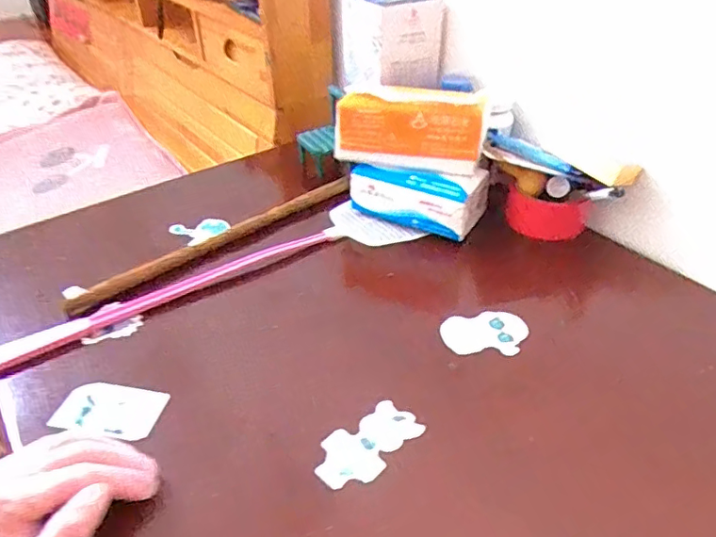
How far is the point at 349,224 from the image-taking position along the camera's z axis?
0.66m

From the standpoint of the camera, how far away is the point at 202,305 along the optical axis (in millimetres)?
557

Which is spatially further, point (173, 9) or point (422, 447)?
point (173, 9)

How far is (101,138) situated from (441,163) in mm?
988

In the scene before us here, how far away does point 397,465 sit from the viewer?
403mm

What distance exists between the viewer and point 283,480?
0.39m

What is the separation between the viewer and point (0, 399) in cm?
46.3

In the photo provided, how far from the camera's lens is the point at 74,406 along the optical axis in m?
0.44

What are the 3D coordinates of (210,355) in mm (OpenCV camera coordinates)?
(-133, 79, 494)

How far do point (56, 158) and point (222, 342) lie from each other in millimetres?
987

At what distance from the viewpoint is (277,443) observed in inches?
16.42

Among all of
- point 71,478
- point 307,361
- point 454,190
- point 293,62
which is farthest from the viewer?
point 293,62

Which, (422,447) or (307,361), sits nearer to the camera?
(422,447)

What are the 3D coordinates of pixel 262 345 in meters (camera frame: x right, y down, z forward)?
(-0.087, 0.070, 0.499)

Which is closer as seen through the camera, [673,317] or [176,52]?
[673,317]

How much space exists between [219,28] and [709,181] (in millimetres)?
941

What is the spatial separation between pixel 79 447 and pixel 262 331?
186 mm

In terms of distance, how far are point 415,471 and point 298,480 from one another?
0.09 metres

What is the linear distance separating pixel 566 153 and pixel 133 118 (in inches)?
45.20

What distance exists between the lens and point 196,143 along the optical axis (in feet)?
4.15

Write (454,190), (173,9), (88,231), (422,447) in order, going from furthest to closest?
(173,9) > (88,231) > (454,190) > (422,447)

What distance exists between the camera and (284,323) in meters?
0.52

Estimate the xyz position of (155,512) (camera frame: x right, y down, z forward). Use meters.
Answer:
(-0.139, 0.168, 0.376)
